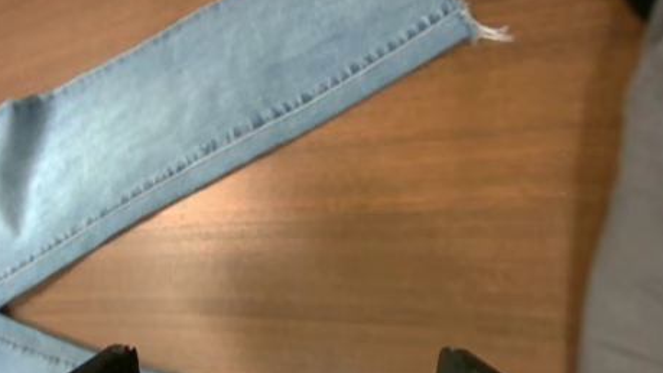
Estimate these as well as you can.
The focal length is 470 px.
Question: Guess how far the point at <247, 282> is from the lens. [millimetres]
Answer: 381mm

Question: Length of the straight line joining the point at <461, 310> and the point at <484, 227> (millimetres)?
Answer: 59mm

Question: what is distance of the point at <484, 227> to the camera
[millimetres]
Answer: 333mm

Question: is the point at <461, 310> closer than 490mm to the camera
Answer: yep

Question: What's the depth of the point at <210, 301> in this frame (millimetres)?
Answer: 389mm

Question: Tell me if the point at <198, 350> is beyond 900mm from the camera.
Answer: nope

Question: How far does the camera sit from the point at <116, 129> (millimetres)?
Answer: 453mm

